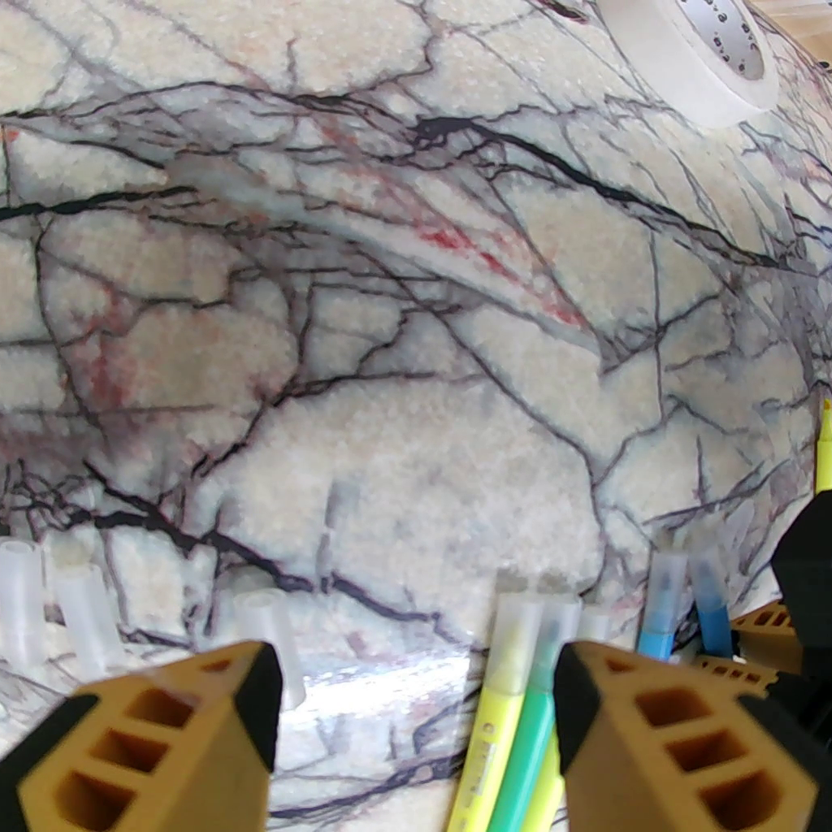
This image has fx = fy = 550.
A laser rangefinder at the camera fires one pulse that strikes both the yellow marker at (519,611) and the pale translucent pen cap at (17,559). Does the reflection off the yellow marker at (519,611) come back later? Yes.
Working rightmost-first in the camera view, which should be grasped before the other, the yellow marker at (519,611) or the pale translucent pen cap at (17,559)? The yellow marker.
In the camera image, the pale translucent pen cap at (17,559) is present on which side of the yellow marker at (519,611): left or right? Left.
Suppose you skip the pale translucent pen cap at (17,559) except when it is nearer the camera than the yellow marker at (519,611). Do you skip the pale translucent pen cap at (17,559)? No.
